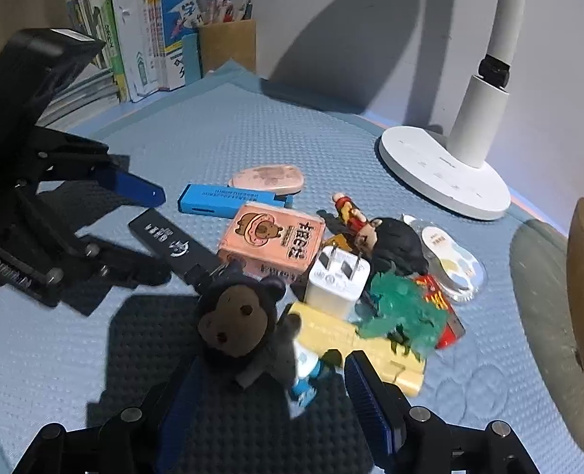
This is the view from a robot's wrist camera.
Give the pixel coordinates of a green toy.
[403, 316]

Relative to the camera, is the point at [288, 240] nearer than the dark bear doll? Yes or no?
no

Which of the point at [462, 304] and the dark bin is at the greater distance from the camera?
no dark bin in view

